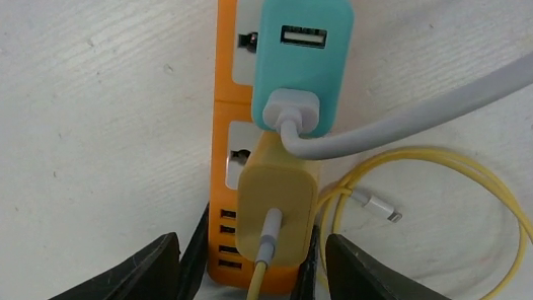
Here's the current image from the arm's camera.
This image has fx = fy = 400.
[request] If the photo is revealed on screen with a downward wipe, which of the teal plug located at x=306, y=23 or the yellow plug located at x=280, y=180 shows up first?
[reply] the teal plug
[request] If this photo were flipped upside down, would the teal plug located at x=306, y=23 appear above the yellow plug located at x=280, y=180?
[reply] no
